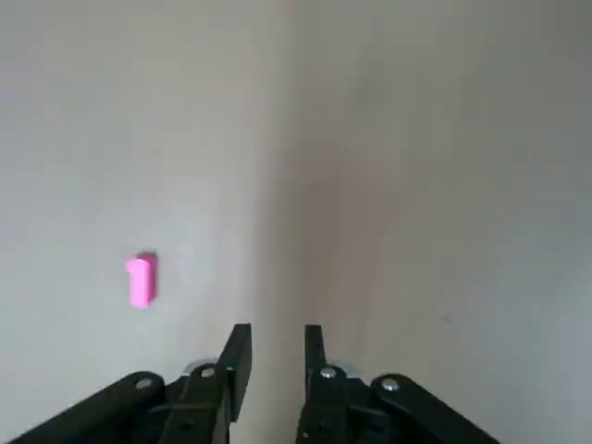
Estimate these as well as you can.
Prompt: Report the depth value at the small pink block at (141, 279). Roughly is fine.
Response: 27 cm.

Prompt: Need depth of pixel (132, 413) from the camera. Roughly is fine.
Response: 10 cm.

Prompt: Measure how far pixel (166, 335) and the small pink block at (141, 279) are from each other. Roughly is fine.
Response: 5 cm.

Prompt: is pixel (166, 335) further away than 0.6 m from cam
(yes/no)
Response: No.

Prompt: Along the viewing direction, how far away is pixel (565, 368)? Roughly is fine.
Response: 27 cm.

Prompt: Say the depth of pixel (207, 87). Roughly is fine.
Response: 25 cm.

